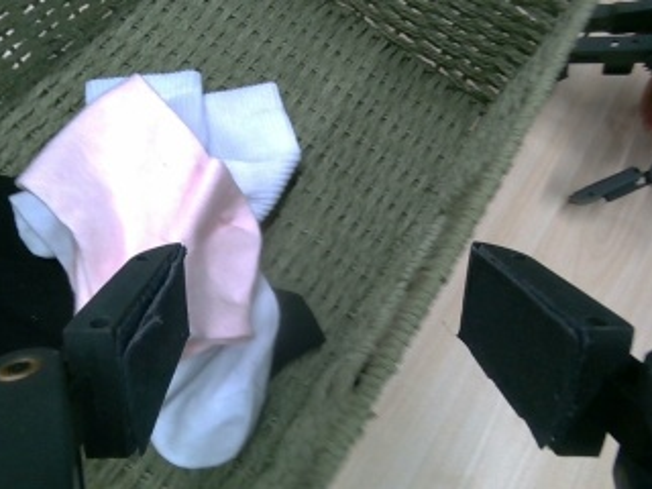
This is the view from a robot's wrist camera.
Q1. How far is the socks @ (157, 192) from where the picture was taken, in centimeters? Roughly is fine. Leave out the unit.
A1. 19

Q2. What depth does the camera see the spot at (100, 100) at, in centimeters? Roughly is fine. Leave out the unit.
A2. 20

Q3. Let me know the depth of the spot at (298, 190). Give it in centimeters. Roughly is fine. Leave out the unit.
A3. 27

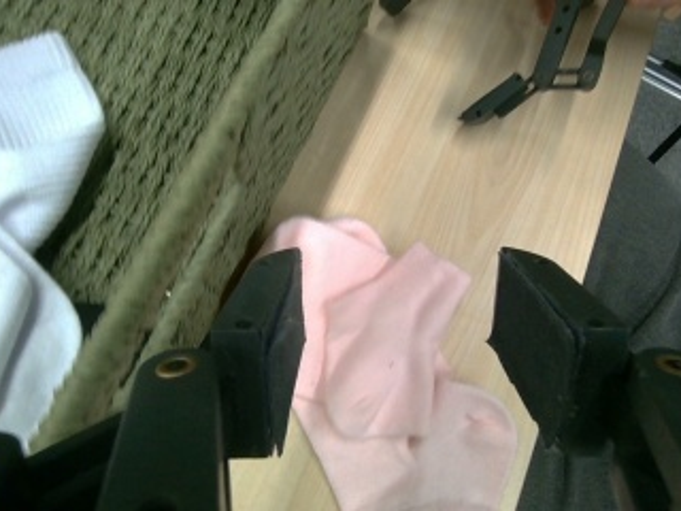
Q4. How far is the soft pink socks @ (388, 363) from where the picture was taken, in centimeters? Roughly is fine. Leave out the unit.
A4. 22

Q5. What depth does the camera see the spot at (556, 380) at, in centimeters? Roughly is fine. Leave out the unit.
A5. 7

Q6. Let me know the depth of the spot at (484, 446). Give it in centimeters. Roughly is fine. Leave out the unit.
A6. 23

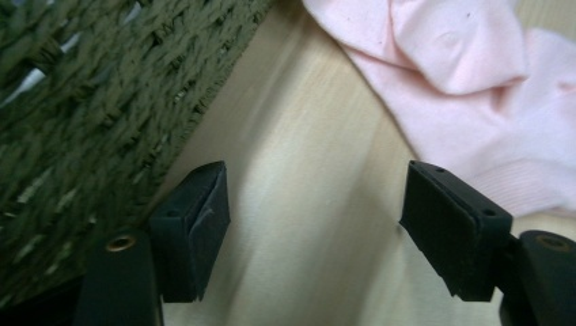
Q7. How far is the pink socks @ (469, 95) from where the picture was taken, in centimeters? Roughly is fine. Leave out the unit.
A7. 13

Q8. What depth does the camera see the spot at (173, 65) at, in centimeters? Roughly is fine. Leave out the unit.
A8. 9

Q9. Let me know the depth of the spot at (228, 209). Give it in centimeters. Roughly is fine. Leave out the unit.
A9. 10

